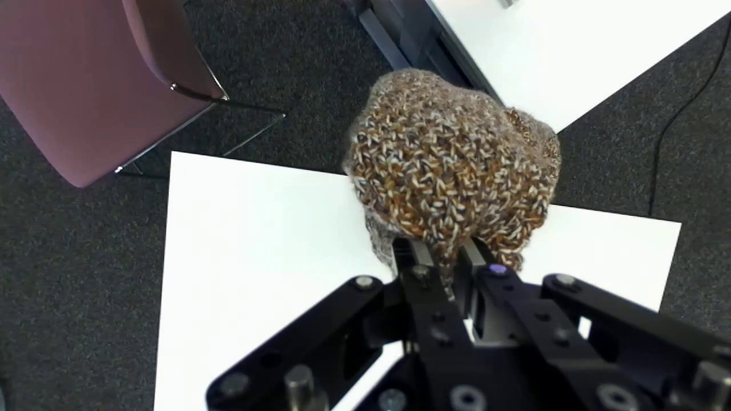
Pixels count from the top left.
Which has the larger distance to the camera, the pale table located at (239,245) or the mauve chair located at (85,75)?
The mauve chair
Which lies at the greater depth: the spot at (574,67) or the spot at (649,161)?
The spot at (649,161)
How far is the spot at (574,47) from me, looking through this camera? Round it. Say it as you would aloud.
Twenty inches
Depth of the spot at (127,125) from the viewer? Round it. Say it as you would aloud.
Thirty-four inches
